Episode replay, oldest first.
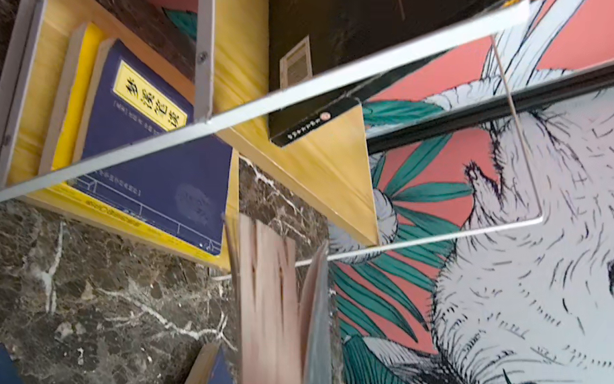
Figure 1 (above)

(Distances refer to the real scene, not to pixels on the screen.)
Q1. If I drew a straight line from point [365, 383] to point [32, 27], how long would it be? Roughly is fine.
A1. ~817 millimetres

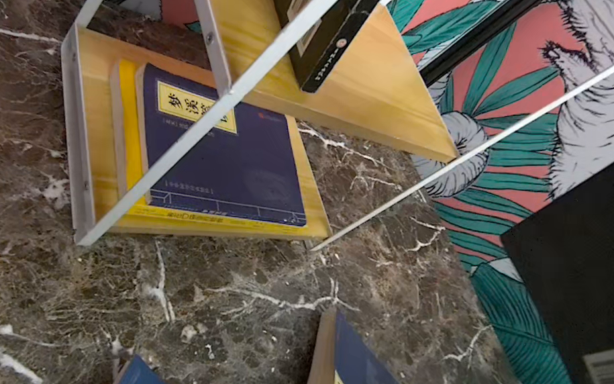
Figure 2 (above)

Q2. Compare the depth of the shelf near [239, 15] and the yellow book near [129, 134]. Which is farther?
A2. the yellow book

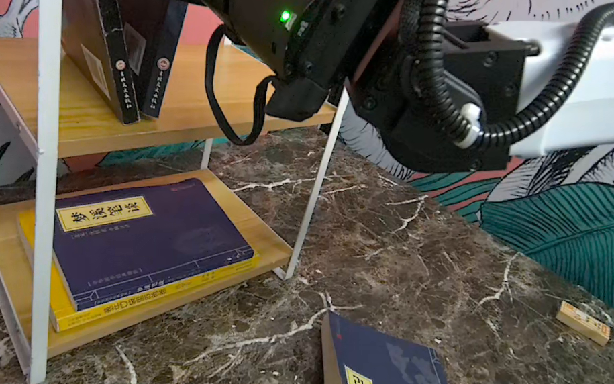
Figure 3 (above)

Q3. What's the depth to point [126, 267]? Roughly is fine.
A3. ~412 millimetres

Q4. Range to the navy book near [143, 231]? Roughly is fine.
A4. ~454 millimetres

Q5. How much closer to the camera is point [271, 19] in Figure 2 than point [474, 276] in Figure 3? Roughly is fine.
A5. 371 millimetres

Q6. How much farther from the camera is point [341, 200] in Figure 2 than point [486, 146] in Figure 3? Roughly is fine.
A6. 457 millimetres

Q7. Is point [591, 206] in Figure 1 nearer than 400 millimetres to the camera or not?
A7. no

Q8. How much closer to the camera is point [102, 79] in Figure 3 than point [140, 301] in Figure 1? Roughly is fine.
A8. 126 millimetres

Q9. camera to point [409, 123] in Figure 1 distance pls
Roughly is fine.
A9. ~981 millimetres

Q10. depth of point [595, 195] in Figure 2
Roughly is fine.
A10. ~280 millimetres

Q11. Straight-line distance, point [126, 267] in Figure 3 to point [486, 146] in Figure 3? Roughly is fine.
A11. ~329 millimetres

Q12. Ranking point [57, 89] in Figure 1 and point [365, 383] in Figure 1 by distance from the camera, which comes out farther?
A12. point [365, 383] in Figure 1

